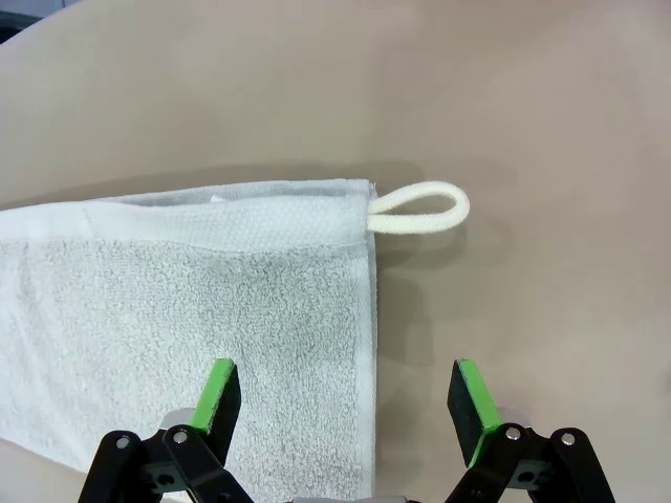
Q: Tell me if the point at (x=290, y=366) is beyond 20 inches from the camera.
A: no
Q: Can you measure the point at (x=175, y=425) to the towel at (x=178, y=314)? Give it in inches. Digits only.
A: 2.7
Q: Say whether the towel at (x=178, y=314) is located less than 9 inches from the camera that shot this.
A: yes
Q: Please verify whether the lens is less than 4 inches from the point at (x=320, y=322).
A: no
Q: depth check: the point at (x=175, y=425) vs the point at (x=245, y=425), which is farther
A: point at (x=245, y=425)
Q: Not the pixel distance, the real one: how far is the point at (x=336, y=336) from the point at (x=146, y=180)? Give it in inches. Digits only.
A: 4.3
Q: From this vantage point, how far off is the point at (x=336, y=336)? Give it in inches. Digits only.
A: 6.2
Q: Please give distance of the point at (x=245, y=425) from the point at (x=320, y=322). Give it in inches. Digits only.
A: 2.6
